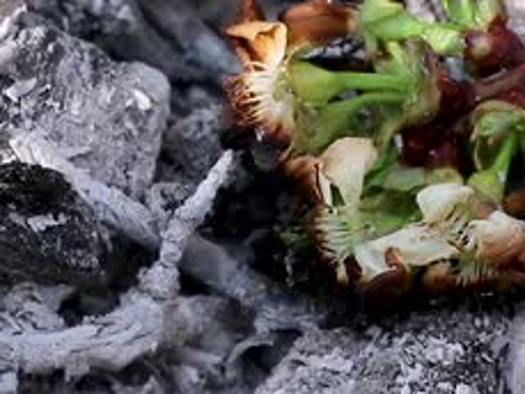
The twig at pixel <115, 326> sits 362 mm from the camera.
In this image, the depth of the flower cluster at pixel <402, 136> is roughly 363 mm.
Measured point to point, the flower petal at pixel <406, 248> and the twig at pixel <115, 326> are 45 mm apart.
